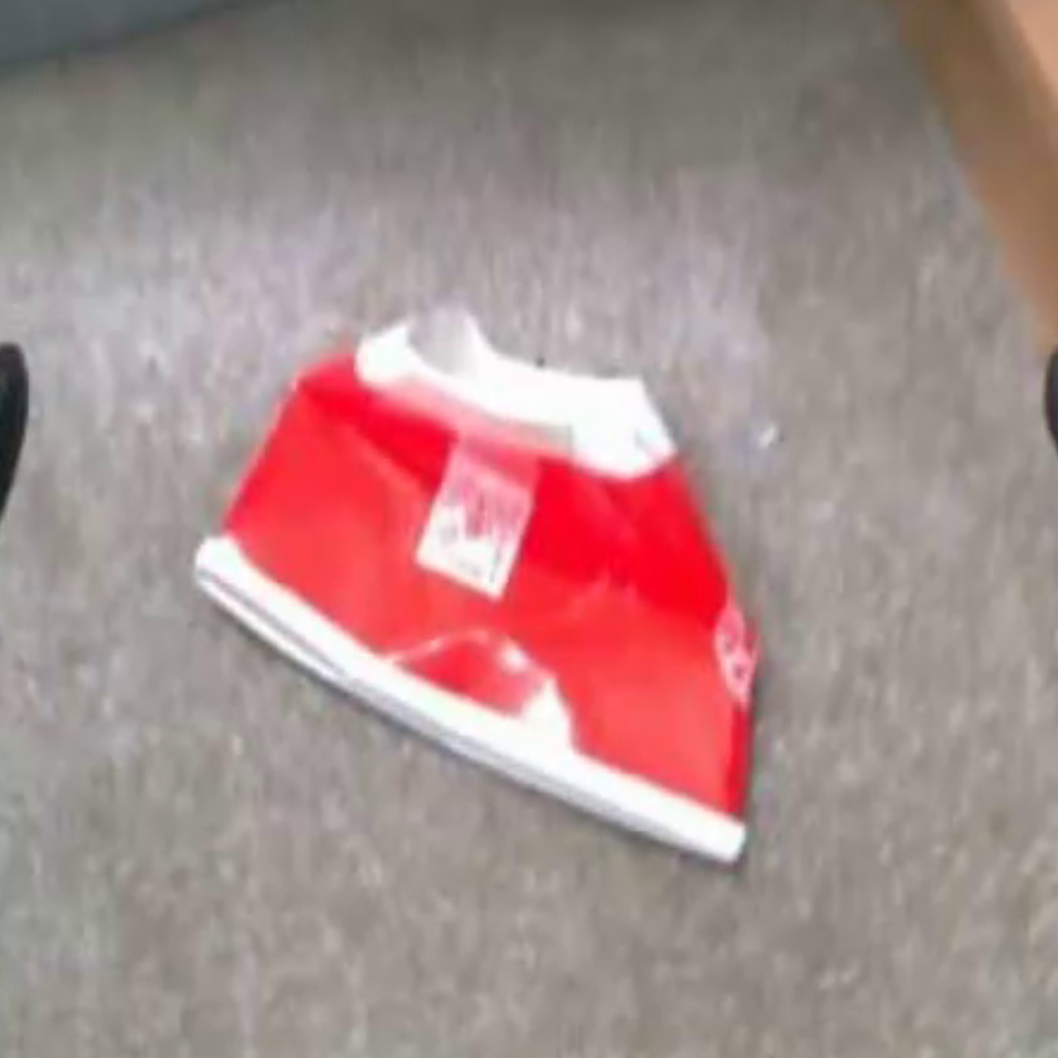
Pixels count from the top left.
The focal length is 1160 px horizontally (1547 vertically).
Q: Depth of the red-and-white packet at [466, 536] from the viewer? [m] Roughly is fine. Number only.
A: 0.34
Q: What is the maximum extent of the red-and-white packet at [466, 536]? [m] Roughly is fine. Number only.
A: 0.15
